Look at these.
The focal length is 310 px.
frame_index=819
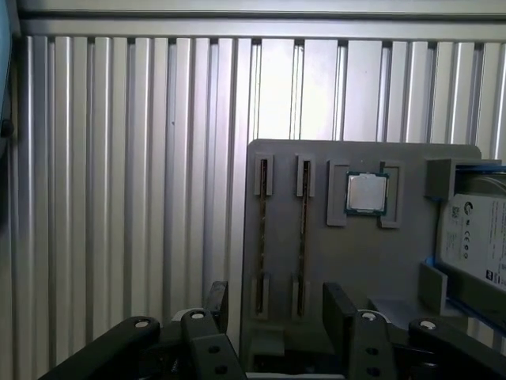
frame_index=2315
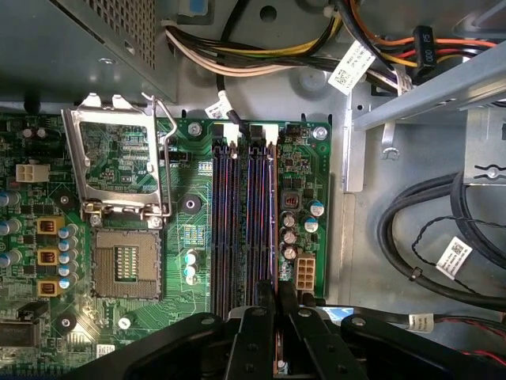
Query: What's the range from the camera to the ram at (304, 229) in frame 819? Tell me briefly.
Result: Around 28.0 centimeters.
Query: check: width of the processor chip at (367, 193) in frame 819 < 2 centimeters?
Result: no
